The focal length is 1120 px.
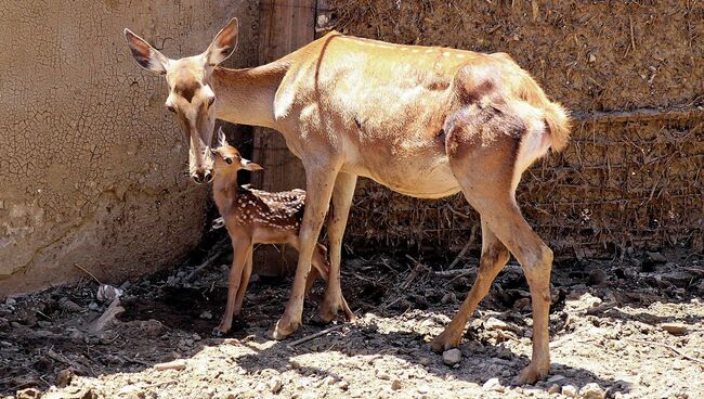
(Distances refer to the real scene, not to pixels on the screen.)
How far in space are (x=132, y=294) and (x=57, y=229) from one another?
0.72 metres

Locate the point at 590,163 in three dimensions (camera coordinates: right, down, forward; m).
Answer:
(1.83, -0.28, 8.57)

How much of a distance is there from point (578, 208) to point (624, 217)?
38 cm

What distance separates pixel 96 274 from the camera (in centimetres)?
809

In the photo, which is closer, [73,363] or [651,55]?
[73,363]

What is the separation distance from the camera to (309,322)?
764 cm

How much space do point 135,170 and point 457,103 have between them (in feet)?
8.92

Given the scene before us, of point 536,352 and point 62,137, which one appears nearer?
point 536,352

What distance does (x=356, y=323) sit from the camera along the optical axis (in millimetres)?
7551

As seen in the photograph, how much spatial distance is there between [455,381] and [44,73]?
3.45m

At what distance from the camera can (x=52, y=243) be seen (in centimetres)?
779

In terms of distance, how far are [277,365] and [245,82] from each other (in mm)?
2028

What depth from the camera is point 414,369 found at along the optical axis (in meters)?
6.60

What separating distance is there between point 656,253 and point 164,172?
3847mm

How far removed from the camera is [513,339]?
23.4 feet

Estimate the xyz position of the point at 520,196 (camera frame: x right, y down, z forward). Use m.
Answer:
(1.29, -0.02, 8.57)

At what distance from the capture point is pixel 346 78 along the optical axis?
7297 mm

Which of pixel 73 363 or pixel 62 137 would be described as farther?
pixel 62 137

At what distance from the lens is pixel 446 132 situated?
6617 mm

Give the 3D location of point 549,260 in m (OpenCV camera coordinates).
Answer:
(1.12, 0.35, 6.35)

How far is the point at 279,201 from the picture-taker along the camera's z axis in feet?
25.4
